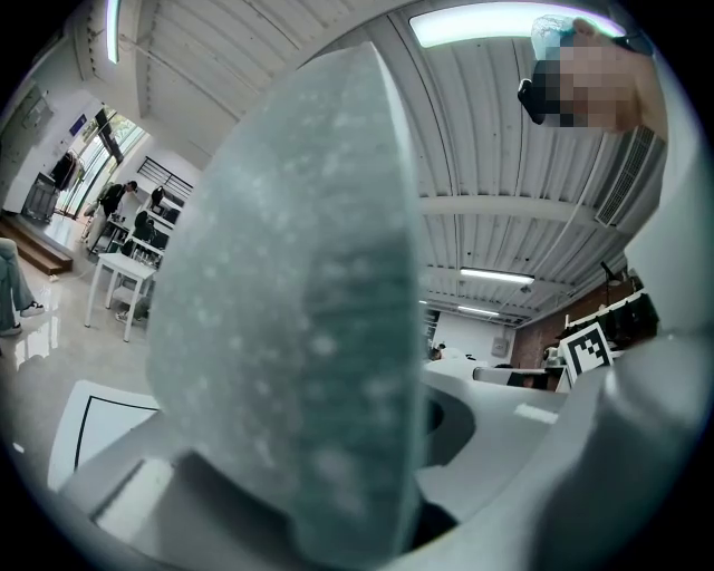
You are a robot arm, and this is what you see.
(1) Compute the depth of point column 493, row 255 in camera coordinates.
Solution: approximately 249.4 cm
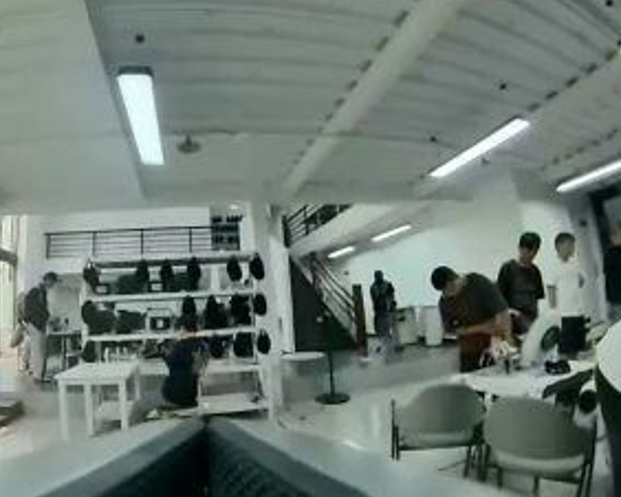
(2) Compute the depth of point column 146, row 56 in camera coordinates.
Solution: approximately 193.6 cm
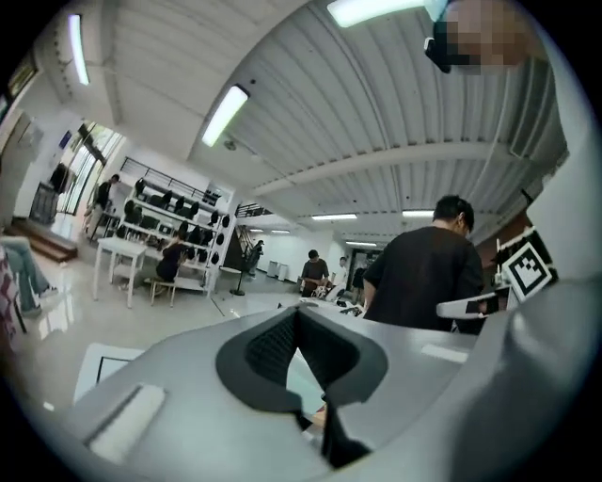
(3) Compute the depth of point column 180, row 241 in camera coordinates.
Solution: approximately 192.1 cm
